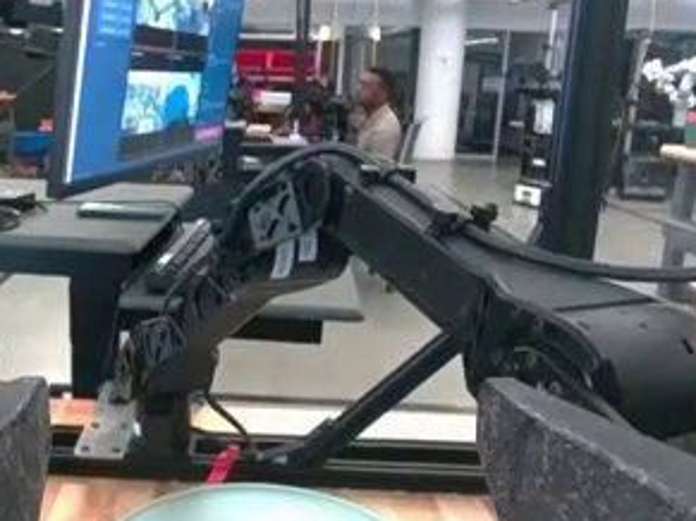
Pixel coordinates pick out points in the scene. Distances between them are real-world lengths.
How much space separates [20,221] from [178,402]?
0.649m

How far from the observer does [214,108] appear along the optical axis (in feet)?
4.949

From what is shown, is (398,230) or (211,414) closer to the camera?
(398,230)

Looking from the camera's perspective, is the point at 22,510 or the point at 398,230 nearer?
the point at 22,510

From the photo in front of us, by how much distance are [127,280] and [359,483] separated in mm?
544

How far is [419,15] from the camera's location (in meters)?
5.129

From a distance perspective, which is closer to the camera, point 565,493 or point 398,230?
point 565,493

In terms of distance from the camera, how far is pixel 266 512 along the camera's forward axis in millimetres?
692

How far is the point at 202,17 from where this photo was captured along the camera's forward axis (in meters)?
1.318

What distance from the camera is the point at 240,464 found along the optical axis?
0.757 meters

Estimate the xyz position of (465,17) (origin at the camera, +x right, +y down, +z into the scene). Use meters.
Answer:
(0.706, -1.539, 5.177)

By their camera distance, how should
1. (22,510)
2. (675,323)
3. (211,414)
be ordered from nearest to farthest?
(22,510) → (675,323) → (211,414)

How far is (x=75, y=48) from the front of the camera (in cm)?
90.3

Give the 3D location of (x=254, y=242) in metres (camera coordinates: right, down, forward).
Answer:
(-0.059, -0.011, 0.476)

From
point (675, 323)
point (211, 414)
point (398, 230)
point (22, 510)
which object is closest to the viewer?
point (22, 510)

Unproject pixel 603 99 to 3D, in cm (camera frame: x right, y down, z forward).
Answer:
(20.8, -13.5, 70.4)

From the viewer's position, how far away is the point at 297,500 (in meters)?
0.715

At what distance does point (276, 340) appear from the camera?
1.216 meters

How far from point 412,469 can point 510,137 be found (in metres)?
4.944

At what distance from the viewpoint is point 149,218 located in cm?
132.2

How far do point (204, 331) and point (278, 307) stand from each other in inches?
23.71

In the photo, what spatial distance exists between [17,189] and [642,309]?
1337 mm

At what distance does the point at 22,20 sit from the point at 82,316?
20.80 inches
